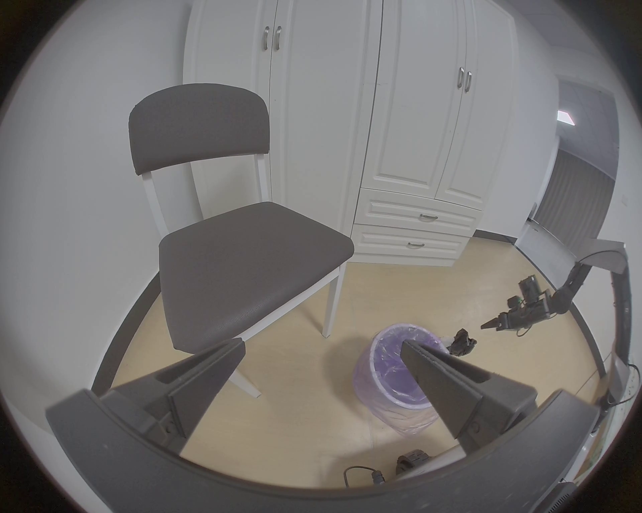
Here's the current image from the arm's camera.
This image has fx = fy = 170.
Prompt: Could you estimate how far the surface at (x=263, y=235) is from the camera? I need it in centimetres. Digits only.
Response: 37.9

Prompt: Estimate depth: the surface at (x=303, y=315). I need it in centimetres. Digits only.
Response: 72.2

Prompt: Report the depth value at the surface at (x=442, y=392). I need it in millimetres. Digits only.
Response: 48

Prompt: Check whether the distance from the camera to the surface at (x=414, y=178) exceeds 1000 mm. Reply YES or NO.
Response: NO

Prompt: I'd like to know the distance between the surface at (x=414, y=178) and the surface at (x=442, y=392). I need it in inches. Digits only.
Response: 34.2

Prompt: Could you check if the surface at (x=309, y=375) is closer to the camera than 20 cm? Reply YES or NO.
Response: NO

